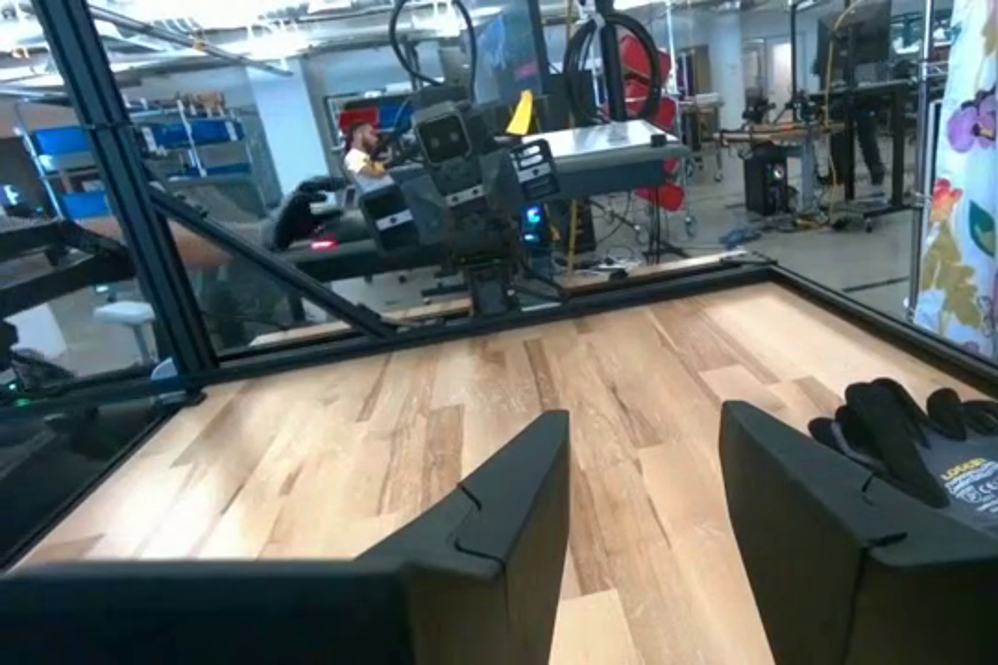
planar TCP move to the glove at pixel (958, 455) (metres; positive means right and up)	[+0.216, -0.143]
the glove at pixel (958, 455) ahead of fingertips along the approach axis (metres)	0.221
